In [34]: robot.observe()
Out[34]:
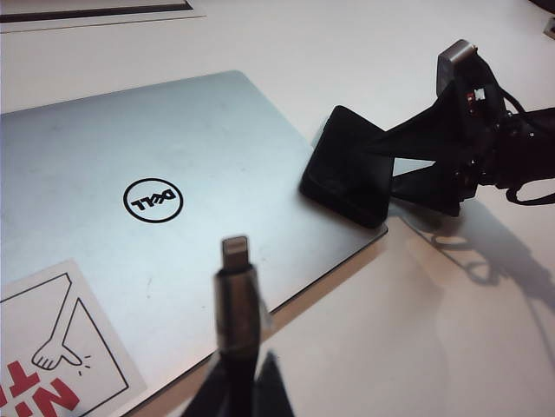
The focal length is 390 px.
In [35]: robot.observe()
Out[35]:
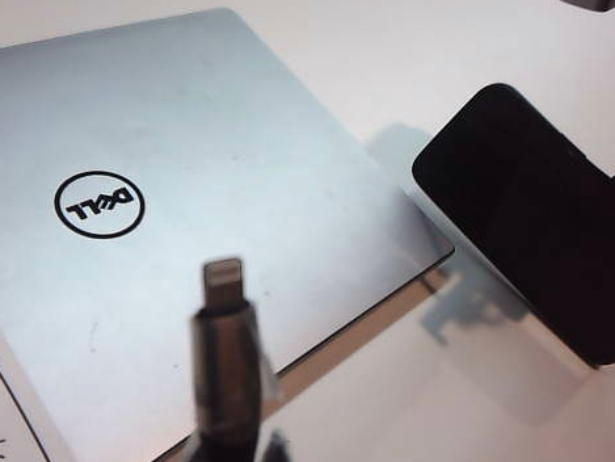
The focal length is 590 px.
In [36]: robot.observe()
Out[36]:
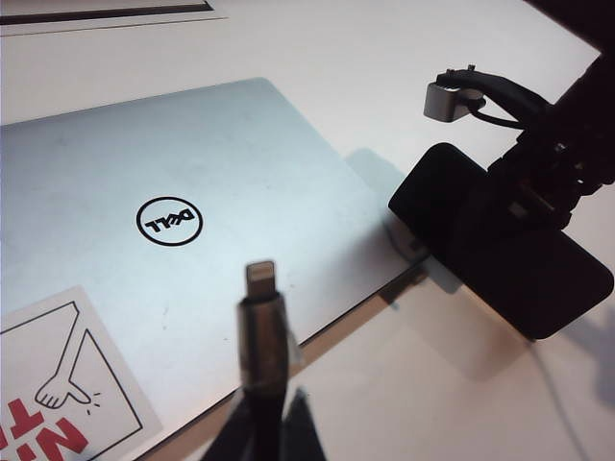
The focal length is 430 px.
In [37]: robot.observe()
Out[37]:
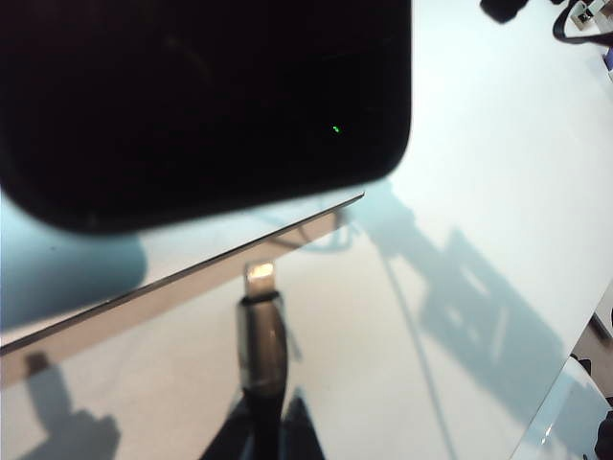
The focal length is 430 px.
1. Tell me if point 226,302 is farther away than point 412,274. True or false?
False
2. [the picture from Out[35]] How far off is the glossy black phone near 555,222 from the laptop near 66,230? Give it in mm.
252
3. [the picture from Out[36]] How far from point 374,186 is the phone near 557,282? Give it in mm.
166
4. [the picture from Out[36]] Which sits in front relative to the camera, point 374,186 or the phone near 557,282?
phone near 557,282
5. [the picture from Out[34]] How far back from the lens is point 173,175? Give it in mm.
301
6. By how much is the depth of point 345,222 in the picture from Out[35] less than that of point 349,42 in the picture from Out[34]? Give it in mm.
253
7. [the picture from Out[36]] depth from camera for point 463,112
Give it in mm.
315
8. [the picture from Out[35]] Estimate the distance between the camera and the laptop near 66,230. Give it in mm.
266
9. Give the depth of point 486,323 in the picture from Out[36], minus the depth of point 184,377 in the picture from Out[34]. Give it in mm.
113
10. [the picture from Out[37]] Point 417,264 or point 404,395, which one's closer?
point 404,395
